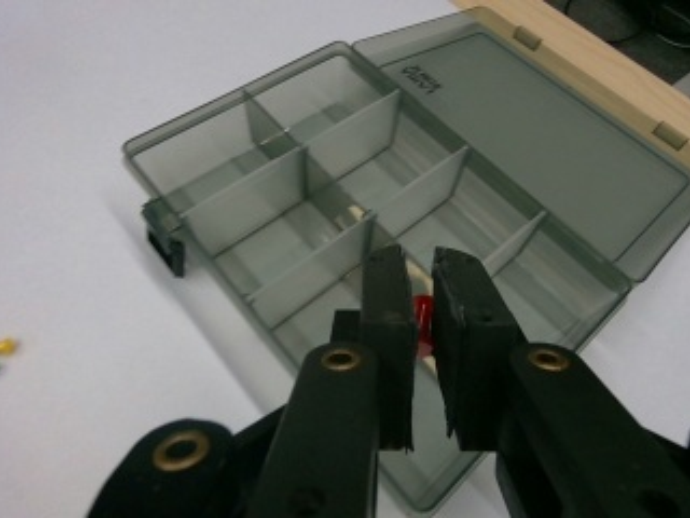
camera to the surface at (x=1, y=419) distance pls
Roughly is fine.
20 cm
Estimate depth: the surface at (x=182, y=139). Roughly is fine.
23 cm
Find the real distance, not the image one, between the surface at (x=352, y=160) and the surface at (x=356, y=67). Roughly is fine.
5 cm
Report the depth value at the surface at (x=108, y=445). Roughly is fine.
19 cm
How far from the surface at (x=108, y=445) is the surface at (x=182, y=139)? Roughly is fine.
14 cm
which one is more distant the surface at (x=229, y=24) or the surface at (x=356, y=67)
The surface at (x=229, y=24)
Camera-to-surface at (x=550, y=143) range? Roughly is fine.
27 cm
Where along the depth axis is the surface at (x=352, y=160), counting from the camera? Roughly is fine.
26 cm
